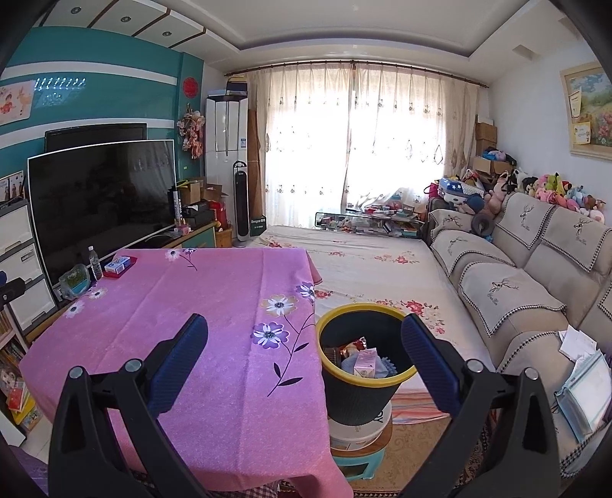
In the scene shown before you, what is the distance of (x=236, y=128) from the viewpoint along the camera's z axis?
2.455m

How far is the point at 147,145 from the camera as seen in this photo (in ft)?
5.100

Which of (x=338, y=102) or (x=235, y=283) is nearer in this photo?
(x=235, y=283)

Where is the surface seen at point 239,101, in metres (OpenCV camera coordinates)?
(-0.766, -1.775, 2.330)

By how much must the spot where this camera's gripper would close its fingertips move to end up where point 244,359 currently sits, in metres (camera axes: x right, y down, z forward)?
(-0.091, 0.129, 0.195)

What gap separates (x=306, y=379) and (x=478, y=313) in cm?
120.5

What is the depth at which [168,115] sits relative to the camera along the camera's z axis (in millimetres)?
1922

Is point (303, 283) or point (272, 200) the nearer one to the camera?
point (303, 283)

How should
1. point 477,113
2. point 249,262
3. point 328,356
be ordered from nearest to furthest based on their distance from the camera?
point 328,356 < point 249,262 < point 477,113

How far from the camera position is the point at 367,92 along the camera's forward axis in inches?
91.90

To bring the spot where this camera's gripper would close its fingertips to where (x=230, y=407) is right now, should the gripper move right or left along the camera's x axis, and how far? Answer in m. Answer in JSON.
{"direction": "left", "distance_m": 0.095}

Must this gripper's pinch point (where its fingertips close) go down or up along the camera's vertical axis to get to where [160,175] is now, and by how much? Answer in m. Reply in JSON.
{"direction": "up", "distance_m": 0.731}

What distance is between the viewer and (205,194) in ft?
7.575

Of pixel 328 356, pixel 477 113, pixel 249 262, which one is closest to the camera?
pixel 328 356

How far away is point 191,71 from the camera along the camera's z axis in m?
1.936

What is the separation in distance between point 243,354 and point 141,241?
1887mm

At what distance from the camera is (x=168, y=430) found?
189 millimetres

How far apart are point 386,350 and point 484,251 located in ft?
4.767

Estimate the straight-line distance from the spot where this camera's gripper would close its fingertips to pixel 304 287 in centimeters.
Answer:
38.9

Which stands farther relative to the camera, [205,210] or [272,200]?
[272,200]

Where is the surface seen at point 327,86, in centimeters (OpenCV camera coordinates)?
(30.6, -205.6, 241.3)

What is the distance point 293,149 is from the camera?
2827mm

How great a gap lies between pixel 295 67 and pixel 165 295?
123.75 inches

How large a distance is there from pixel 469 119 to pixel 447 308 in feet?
8.097

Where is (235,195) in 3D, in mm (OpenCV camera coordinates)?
(-772, -629, 2548)

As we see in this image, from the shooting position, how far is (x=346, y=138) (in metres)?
2.647

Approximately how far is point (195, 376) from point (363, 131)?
9.677ft
